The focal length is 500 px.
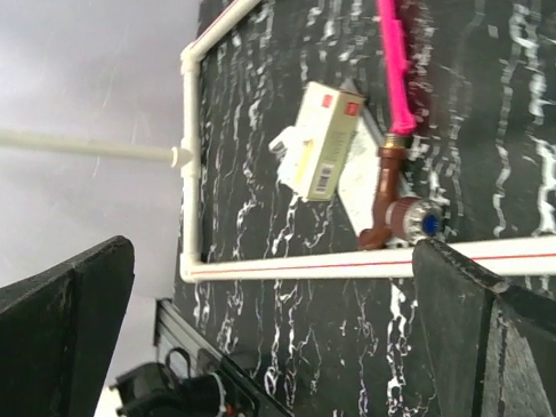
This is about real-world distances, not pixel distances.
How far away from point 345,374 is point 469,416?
42.0cm

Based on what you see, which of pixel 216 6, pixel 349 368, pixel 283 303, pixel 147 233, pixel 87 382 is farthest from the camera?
pixel 147 233

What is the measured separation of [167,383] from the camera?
0.679 m

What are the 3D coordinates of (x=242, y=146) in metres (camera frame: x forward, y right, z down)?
(0.721, -0.050, -0.090)

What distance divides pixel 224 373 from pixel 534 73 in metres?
0.589

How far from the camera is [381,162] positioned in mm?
435

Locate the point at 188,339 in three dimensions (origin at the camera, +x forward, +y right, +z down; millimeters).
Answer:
(873, -153, 227)

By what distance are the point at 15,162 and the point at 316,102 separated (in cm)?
61.8

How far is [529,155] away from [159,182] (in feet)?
2.491

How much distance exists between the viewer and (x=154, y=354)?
103.4cm

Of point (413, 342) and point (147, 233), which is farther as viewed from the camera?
point (147, 233)

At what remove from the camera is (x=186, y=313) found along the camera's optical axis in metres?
0.886

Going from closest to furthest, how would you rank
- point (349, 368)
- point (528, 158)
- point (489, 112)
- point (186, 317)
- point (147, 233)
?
point (528, 158)
point (489, 112)
point (349, 368)
point (186, 317)
point (147, 233)

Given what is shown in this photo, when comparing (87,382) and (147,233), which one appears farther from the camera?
(147,233)

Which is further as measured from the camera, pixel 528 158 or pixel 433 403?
pixel 433 403

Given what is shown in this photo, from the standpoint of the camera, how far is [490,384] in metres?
0.092

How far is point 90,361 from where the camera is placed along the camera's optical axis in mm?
120

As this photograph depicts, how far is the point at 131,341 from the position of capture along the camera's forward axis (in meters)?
1.005

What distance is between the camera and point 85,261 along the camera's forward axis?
4.74 inches

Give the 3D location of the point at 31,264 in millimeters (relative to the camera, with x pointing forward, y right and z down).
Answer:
(898, -437, 99)

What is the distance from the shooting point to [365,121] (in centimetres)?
47.9

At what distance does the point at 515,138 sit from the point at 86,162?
78.2 centimetres

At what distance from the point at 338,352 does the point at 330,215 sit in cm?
14.2
